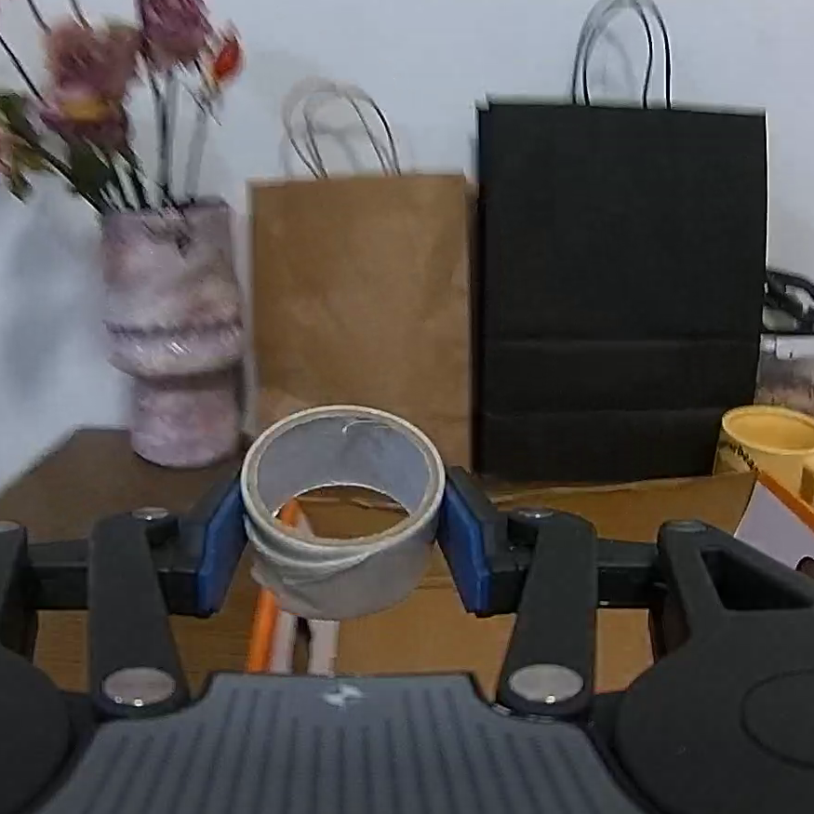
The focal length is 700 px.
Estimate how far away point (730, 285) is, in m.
0.534
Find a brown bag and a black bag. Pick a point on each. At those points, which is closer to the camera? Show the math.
Brown bag: at (356, 260), depth ≈ 62.9 cm
Black bag: at (620, 265), depth ≈ 54.9 cm
Depths: 54.9 < 62.9
Answer: black bag
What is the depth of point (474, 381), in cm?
61.8
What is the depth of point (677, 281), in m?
0.542
